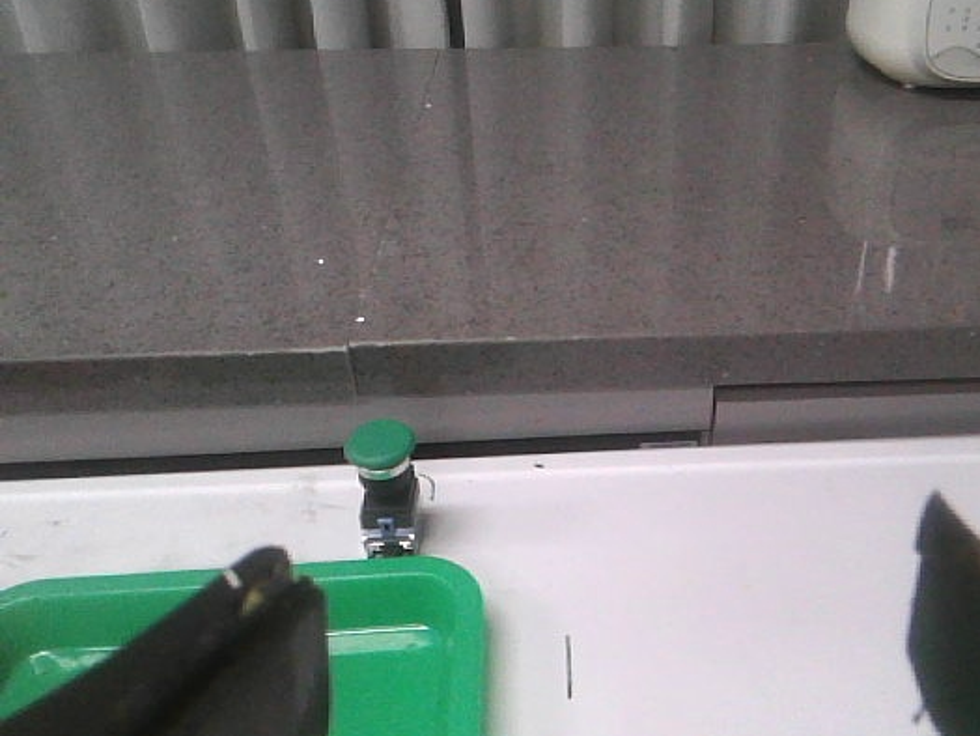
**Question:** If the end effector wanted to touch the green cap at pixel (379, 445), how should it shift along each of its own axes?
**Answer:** 123 millimetres to the left, 154 millimetres down, 358 millimetres forward.

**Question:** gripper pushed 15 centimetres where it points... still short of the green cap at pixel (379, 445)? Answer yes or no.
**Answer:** Yes.

